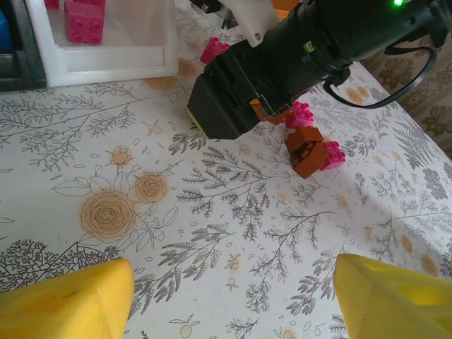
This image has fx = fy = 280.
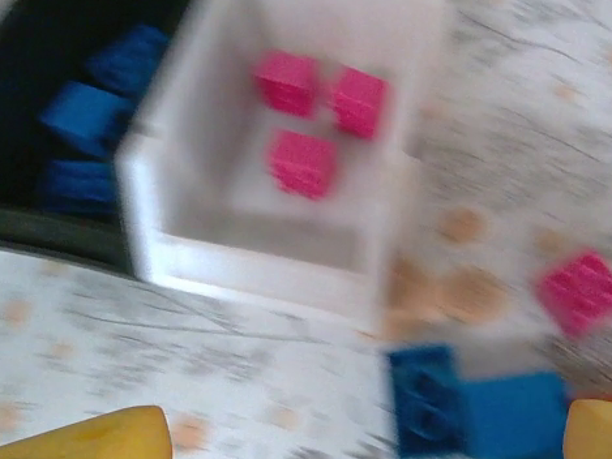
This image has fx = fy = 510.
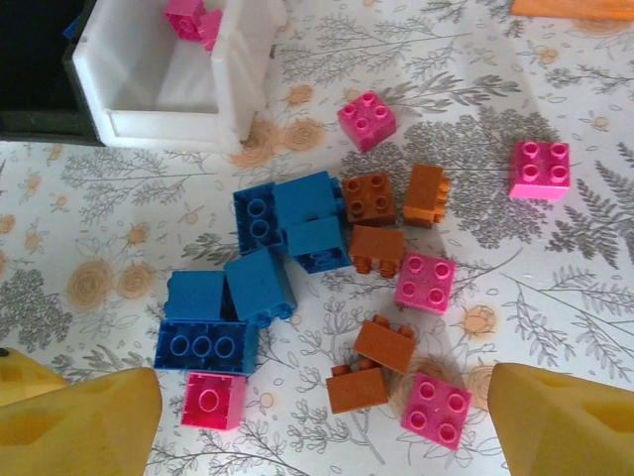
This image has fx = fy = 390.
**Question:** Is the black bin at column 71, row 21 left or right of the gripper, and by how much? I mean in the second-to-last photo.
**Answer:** 17.9 cm left, roughly.

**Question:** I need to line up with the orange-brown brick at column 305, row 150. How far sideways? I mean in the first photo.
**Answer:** My estimate is 9.0 cm right.

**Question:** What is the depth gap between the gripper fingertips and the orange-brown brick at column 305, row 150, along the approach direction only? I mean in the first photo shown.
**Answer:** About 23.8 cm.

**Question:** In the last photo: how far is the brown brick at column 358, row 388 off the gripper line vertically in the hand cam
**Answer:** It's 9.2 cm down.

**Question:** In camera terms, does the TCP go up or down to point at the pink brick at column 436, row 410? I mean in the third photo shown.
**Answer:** Camera frame says down.

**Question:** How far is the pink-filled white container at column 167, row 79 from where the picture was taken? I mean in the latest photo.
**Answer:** I'd say 35.4 cm.

